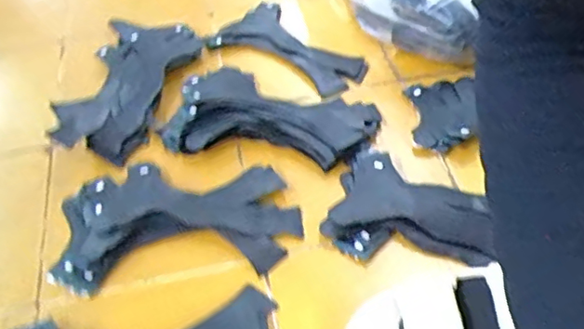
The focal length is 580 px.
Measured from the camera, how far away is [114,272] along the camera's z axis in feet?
1.70

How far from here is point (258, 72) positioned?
687 millimetres

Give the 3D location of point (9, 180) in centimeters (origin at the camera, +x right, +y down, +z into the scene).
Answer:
(-31.3, 1.8, 64.1)

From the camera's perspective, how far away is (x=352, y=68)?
687 millimetres

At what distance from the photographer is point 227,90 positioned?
25.06 inches

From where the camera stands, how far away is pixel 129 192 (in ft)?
1.85

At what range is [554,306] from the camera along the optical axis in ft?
1.06

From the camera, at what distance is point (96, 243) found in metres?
0.53

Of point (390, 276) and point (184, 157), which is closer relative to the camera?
point (390, 276)

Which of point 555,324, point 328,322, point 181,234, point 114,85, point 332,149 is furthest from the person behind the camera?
point 114,85

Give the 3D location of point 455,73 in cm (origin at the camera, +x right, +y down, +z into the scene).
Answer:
(18.8, -10.4, 66.4)

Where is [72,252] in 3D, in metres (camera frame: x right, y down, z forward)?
(-0.202, 0.081, 0.531)

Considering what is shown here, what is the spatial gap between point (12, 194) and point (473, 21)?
0.54 m

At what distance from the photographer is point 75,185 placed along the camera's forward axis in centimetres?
58.8

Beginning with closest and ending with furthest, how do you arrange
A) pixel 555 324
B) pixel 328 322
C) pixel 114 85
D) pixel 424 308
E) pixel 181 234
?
pixel 555 324 < pixel 424 308 < pixel 328 322 < pixel 181 234 < pixel 114 85

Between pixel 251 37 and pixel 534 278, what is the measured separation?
503 mm

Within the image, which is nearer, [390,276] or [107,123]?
[390,276]

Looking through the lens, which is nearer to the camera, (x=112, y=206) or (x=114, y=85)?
(x=112, y=206)

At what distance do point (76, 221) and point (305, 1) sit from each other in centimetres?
45.8

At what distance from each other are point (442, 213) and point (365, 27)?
0.30 metres

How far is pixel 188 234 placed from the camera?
1.761 feet

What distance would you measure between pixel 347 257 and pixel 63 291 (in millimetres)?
255

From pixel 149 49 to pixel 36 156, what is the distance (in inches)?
7.24
